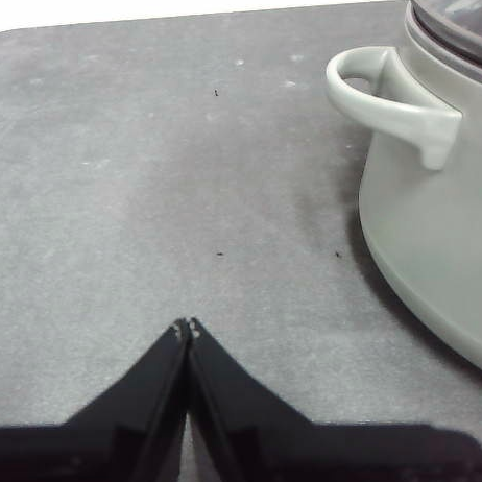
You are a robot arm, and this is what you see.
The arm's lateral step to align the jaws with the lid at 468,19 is 15.4 centimetres right.
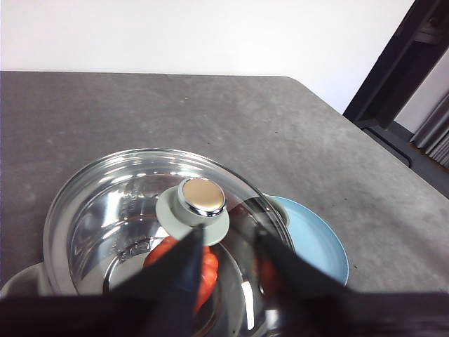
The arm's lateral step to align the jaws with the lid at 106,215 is 13.3 centimetres left.
